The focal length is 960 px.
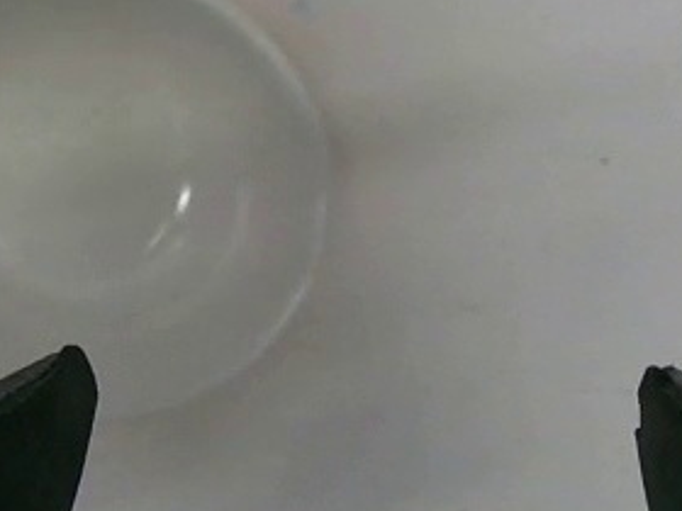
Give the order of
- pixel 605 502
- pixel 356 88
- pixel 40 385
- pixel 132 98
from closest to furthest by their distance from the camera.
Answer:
pixel 40 385 → pixel 132 98 → pixel 356 88 → pixel 605 502

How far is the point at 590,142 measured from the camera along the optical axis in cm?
35.4

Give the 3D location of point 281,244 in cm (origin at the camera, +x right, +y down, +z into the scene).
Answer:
(-1.7, -0.3, 27.5)

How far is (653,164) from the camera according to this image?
1.195 ft

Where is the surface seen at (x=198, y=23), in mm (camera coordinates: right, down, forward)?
(-38, -62, 259)

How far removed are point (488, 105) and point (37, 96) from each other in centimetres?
15.1

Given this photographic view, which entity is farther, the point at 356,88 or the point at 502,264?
the point at 502,264

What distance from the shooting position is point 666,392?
0.134 m

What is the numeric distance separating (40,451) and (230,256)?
154 millimetres

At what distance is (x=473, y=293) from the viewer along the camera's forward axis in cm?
34.3

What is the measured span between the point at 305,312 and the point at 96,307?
6.9 centimetres

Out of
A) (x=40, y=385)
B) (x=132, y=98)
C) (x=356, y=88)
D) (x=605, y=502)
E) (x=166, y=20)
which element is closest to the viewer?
(x=40, y=385)

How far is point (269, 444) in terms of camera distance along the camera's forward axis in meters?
0.322

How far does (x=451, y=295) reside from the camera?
34.0cm

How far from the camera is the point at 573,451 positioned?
36.4 centimetres

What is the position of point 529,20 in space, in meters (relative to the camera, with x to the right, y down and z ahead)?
(0.068, -0.085, 0.340)

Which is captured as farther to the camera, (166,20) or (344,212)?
(344,212)

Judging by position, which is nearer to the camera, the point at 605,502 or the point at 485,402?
the point at 485,402

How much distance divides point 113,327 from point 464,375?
5.11 inches

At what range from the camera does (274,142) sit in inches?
10.82

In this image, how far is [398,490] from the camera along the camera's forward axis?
0.341 meters

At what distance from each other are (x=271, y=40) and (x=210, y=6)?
6.0cm

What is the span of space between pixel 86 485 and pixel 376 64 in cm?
16.6
